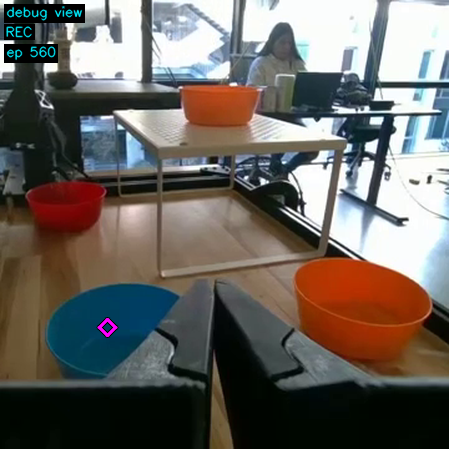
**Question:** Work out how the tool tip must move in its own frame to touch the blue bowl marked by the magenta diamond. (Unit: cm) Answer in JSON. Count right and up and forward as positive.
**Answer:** {"right_cm": -7.5, "up_cm": -16.0, "forward_cm": 22.4}

